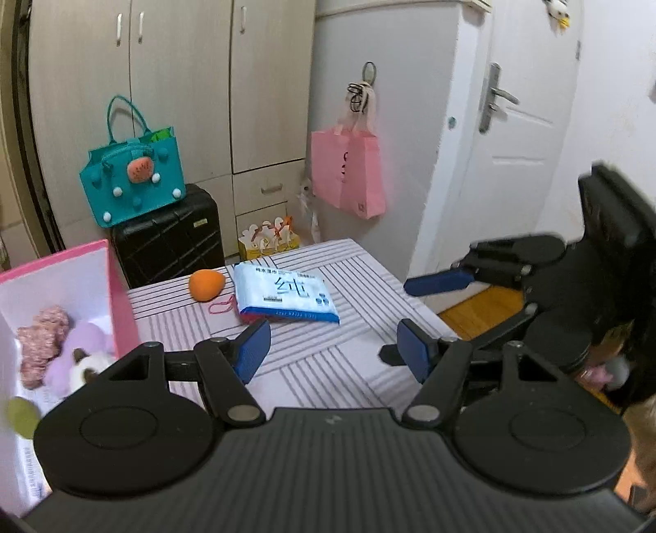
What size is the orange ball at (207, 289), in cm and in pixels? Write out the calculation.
Real size: about 4.0 cm
Edges: (207, 269), (207, 301)
Size in pixels = 301 - 269 = 32 px
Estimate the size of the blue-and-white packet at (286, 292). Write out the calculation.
Real size: about 11.6 cm
Edges: (234, 288), (329, 296)
Size in pixels = sqrt((329 - 234)^2 + (296 - 288)^2) = 95 px
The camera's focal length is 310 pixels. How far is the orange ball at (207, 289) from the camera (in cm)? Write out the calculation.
Depth = focal length * real size / size in pixels = 310 * 4.0 / 32 = 38.8 cm
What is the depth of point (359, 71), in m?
0.893
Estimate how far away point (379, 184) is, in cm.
93.1
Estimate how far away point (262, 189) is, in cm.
122.9
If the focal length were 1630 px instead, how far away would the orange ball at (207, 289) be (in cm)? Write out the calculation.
Depth = focal length * real size / size in pixels = 1630 * 4.0 / 32 = 203.8 cm
